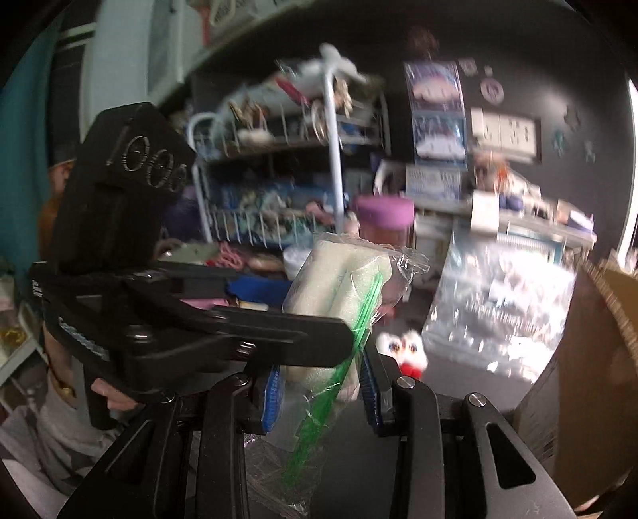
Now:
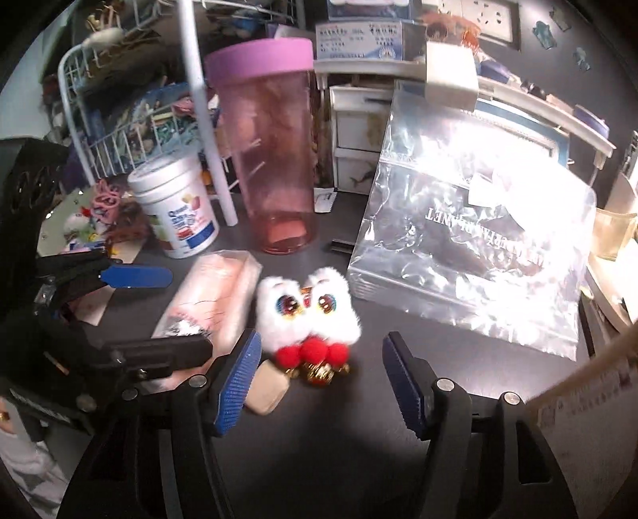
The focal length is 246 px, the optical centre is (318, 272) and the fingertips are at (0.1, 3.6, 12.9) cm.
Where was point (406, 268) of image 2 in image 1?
[451, 334]
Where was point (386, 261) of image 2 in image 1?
[441, 330]
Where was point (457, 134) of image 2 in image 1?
[487, 253]
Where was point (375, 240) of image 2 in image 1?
[436, 319]
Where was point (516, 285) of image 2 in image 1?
[517, 344]
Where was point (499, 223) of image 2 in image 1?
[507, 308]
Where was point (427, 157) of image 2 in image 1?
[468, 269]
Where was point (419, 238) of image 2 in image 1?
[460, 318]
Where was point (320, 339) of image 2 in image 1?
[409, 365]
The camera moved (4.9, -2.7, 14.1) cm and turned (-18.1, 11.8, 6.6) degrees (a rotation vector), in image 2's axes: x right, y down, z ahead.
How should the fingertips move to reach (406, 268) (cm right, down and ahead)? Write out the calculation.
Same point in image 1: (451, 334)
Lens distortion: too large to triangulate
Estimated depth: about 16.7 cm
Right of the camera: about 6.2 cm
Down from the camera: about -0.3 cm
Offset = (right, down, depth) - fingertips = (6.2, -0.3, 16.7) - (0.1, 3.6, 12.9) = (6.1, -3.9, 3.8) cm
If I closed now, would that point be between the fingertips? no
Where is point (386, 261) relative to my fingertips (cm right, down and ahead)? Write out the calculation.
Same point in image 1: (441, 330)
Lens distortion: too large to triangulate
Estimated depth: about 16.9 cm
Right of the camera = (x - centre x) * depth / focal length = (386 - 318) * 16.9 / 246 = 4.7 cm
Down from the camera = (y - centre y) * depth / focal length = (261 - 272) * 16.9 / 246 = -0.8 cm
Offset = (right, down, depth) - fingertips = (4.7, -0.8, 16.9) - (0.1, 3.6, 12.9) = (4.6, -4.4, 4.0) cm
If I closed now, would that point be between the fingertips? no
